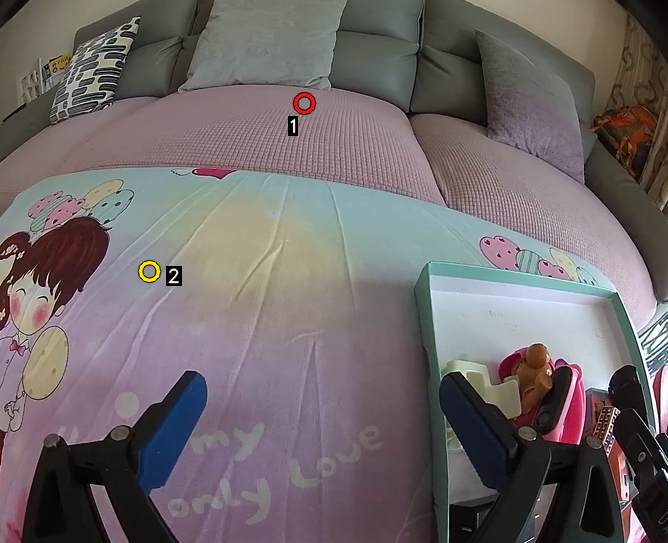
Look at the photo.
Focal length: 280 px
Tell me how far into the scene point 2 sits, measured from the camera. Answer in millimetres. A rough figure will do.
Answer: 186
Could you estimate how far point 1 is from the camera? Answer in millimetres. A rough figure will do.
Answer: 488
